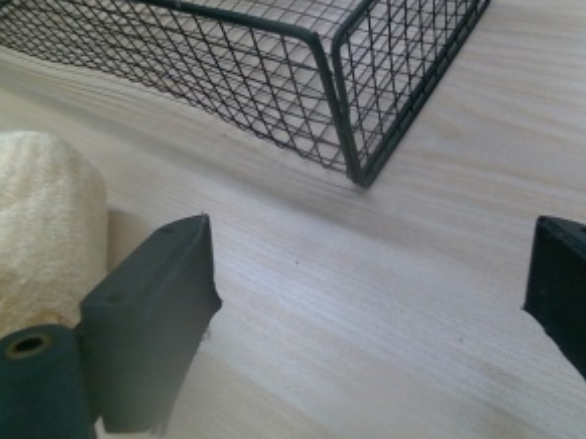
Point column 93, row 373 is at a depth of 68 millimeters.
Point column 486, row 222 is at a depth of 164 millimeters.
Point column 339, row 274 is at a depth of 170 millimeters.
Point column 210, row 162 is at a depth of 222 millimeters.
